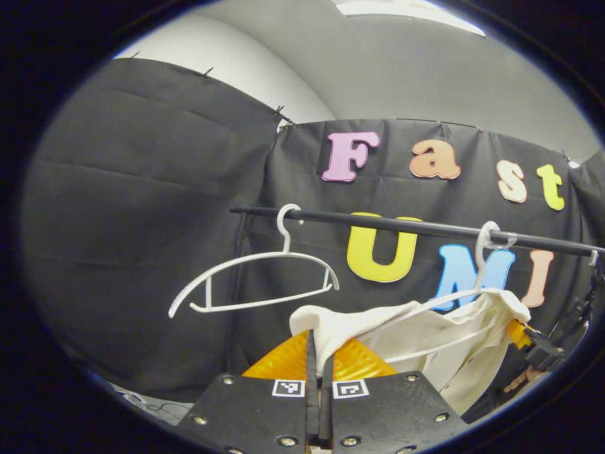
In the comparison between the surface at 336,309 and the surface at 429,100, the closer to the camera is the surface at 336,309.
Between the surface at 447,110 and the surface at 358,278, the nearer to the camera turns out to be the surface at 358,278.
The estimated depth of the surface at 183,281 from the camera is 30 inches.
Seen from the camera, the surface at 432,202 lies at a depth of 28 inches.
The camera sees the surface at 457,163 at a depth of 26 inches.
